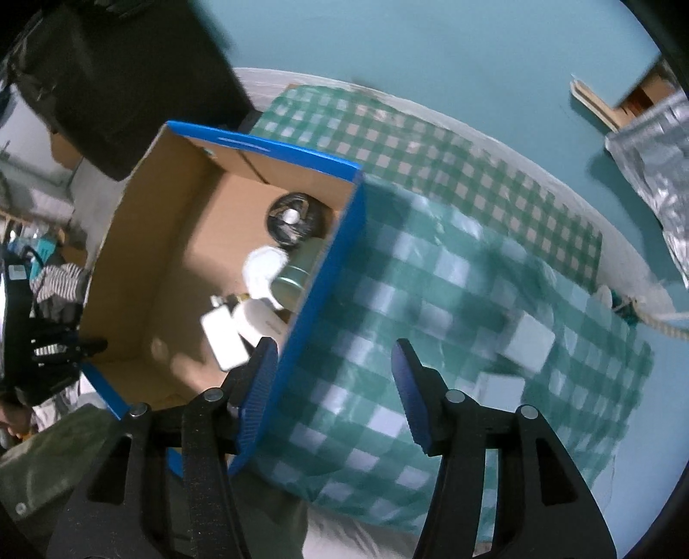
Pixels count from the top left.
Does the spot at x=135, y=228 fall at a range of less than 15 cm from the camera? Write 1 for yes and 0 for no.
0
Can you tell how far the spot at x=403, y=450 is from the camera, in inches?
about 9.7 in
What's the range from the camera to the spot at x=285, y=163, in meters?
about 0.213 m
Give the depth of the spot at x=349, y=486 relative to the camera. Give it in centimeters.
about 24.5 cm
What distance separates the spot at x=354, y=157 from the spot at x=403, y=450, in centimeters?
about 67.5 cm
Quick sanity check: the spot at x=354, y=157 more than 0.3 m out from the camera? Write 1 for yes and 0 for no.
1
